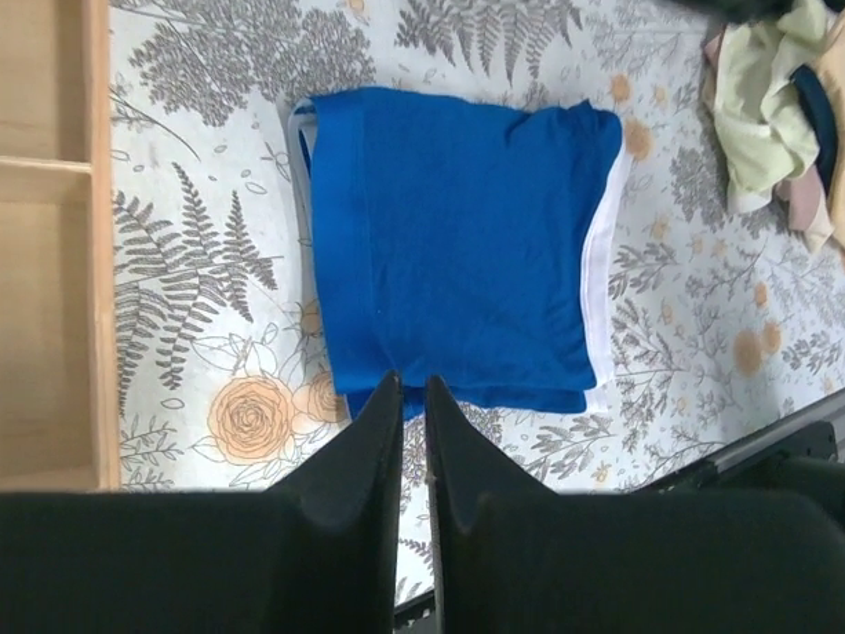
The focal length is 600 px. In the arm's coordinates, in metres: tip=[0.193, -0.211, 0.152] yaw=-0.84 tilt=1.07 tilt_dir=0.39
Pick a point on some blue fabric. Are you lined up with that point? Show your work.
Blue fabric: pixel (459, 185)
Going straight down, the gripper lands at: (252, 376)
Offset right in the picture ≈ 0.107 m
Offset up in the picture ≈ 0.106 m
Picture right, in the arm's axes = (cos(yaw), sin(yaw)) = (cos(-0.84), sin(-0.84)) = (0.667, -0.745)
Picture up, in the arm's axes = (-sin(yaw), cos(yaw)) = (0.745, 0.667)
Move = offset right · picture right + offset up · picture up = 0.107 · (0.667, -0.745) + 0.106 · (0.745, 0.667) = (0.150, -0.009) m
New position = tip + move = (0.193, -0.211) + (0.150, -0.009) = (0.343, -0.220) m
Length of the move = √(0.150² + (-0.009)²) = 0.150 m
Lined up (within 0.02 m)? 0.150 ≥ 0.02, so no
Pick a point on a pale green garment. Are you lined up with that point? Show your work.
Pale green garment: pixel (760, 123)
Going straight down, the gripper lands at: (252, 376)
Offset right in the picture ≈ 0.384 m
Offset up in the picture ≈ 0.199 m
Picture right, in the arm's axes = (cos(yaw), sin(yaw)) = (cos(-0.84), sin(-0.84)) = (0.667, -0.745)
Picture up, in the arm's axes = (-sin(yaw), cos(yaw)) = (0.745, 0.667)
Move = offset right · picture right + offset up · picture up = 0.384 · (0.667, -0.745) + 0.199 · (0.745, 0.667) = (0.404, -0.153) m
New position = tip + move = (0.193, -0.211) + (0.404, -0.153) = (0.597, -0.364) m
Length of the move = √(0.404² + (-0.153)²) = 0.432 m
Lined up (within 0.02 m)? 0.432 ≥ 0.02, so no
